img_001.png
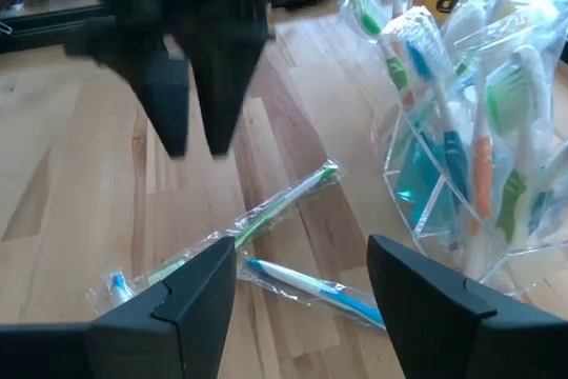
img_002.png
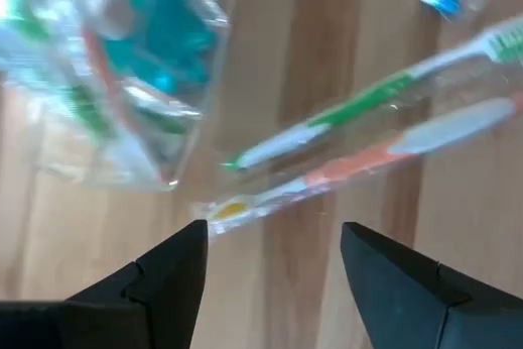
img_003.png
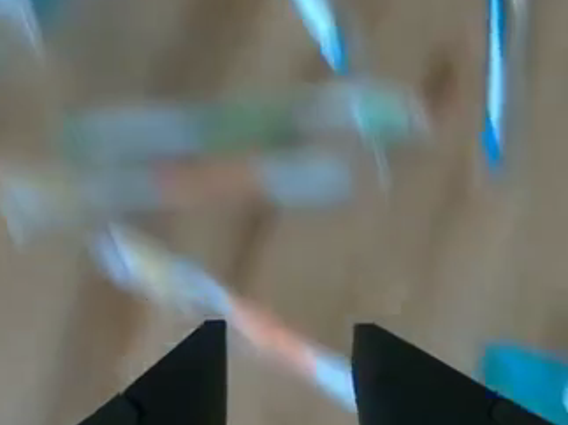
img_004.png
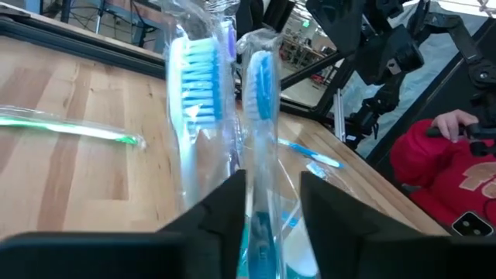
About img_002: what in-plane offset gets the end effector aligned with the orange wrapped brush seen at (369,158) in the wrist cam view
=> 0.062 m to the right, 0.005 m up
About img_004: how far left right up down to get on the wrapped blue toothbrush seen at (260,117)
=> 0.006 m to the left, 0.031 m up
